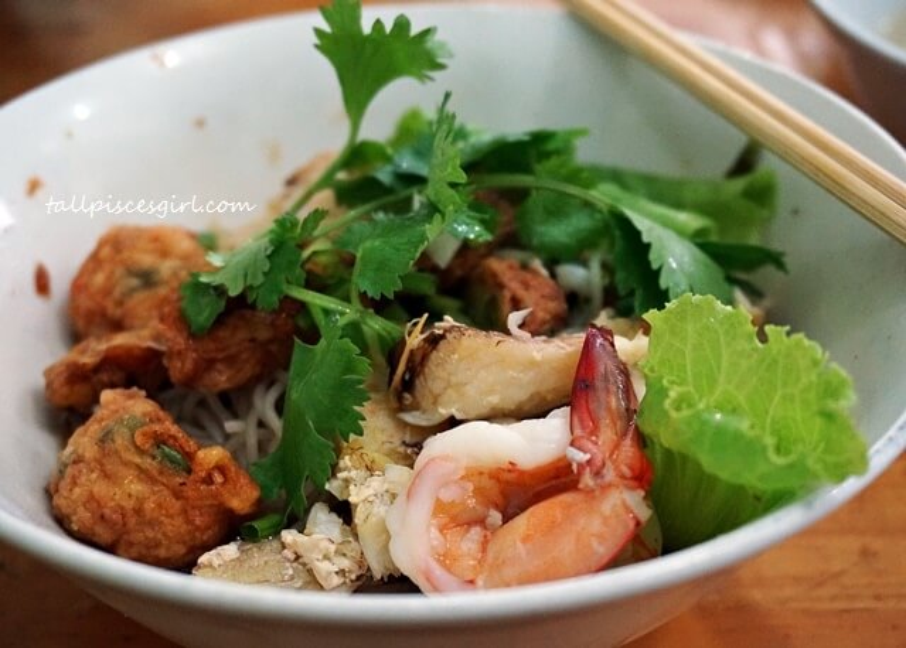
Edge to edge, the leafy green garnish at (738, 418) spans 0.04 metres.
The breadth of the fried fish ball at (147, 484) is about 0.04 metres.
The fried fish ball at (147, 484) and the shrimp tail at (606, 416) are 0.09 metres apart.
